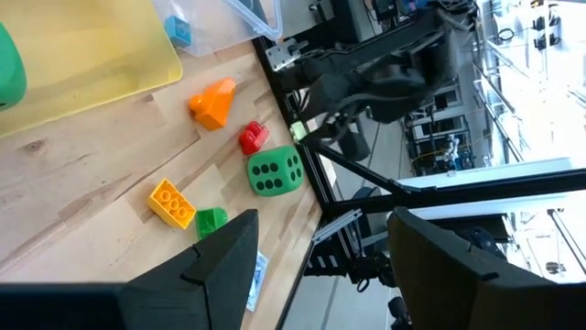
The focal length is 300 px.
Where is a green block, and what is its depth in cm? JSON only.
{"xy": [276, 168], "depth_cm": 52.3}
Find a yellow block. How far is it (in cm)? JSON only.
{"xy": [171, 206], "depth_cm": 36.8}
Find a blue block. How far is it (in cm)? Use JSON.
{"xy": [178, 27], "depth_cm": 41.3}
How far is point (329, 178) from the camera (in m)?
0.851
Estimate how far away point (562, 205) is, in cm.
399.6
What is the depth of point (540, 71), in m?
4.289
